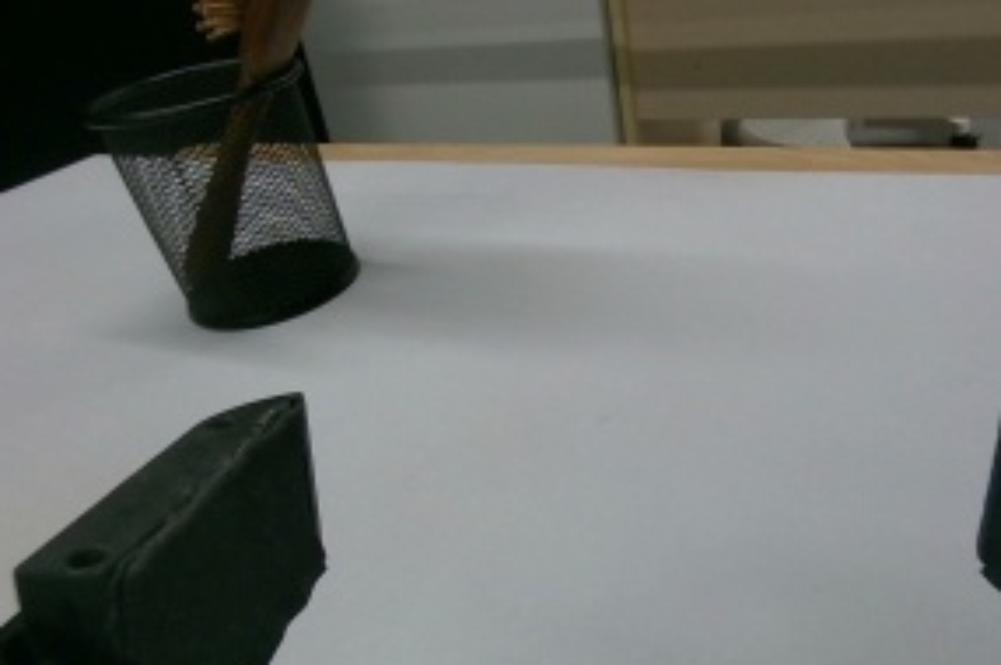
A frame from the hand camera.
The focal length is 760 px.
Q: Suppose you tipped the photo onto its side so its top edge faced right. Which of the wooden hairbrush located at <246, 5> or the cup located at <243, 215> would sit nearer the right edge?
(A) the cup
(B) the wooden hairbrush
A: (B)
Q: If the goal is to get the cup located at <243, 215> farther from the photo's vertical midline, should I tap its right or left side?
(A) right
(B) left
A: (A)
Q: With pixel rows counted downward from the top edge, which has the larger row number, the cup located at <243, 215> or the wooden hairbrush located at <246, 5>?
(A) the wooden hairbrush
(B) the cup
A: (B)
Q: In standard image coordinates, is the x value of the cup located at <243, 215> less than half the image width?
(A) yes
(B) no
A: (A)
